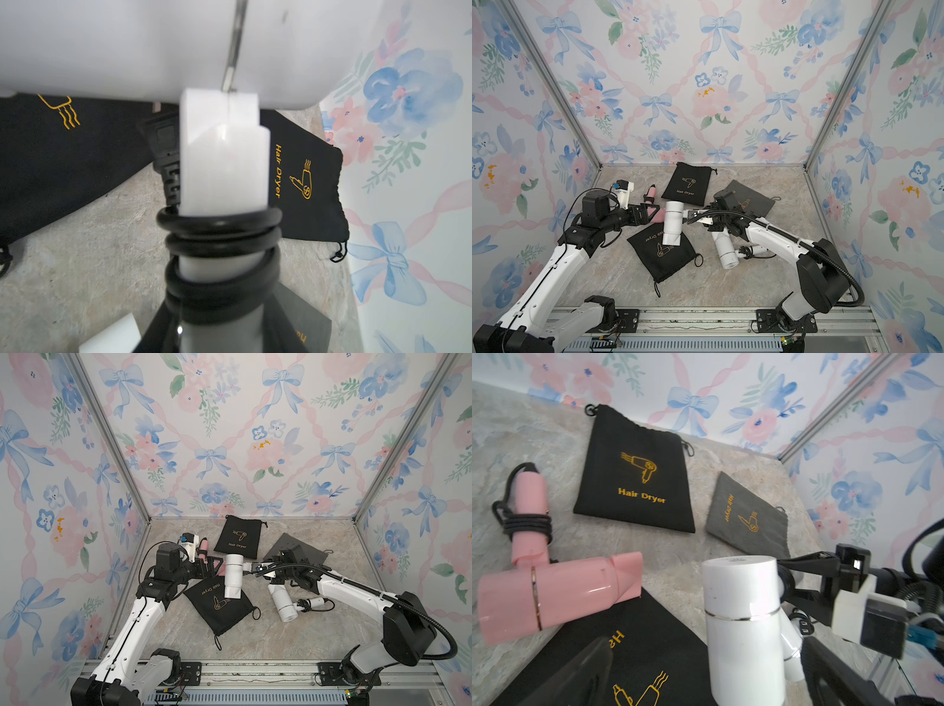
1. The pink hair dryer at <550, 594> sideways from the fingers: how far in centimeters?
From here, 16.1 centimeters to the left.
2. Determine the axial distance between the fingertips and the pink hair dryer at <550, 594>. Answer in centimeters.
Close to 9.3 centimeters.
